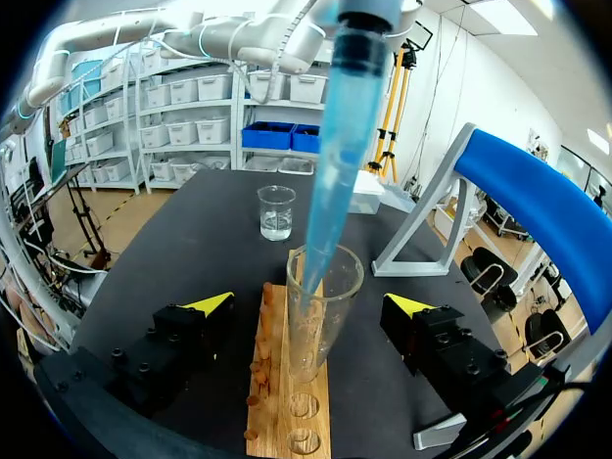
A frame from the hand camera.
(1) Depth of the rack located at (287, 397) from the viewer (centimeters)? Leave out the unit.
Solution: 15.1
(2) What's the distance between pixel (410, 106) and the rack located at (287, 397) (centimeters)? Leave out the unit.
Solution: 257.6
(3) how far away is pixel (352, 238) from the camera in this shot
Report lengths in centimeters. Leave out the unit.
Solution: 40.5
